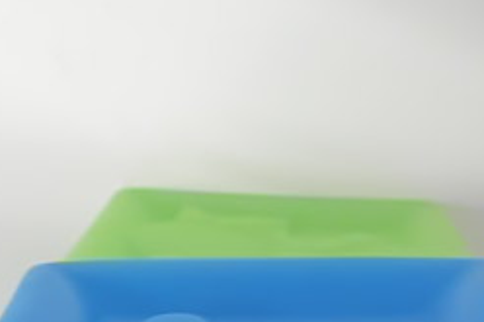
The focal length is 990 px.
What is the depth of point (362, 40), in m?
0.154
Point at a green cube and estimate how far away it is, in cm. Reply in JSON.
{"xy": [143, 221], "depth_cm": 14.2}
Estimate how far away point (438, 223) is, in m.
0.152
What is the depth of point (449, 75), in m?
0.155
